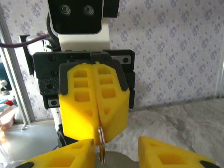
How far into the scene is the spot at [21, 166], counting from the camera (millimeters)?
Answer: About 62 mm
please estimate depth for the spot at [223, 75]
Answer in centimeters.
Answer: About 81.1 cm
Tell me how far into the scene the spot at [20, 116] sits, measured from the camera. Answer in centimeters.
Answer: About 75.5 cm
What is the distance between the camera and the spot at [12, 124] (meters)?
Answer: About 0.740 m
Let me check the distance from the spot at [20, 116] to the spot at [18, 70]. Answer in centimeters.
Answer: About 23.3 cm
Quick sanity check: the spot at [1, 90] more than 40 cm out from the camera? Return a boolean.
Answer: True
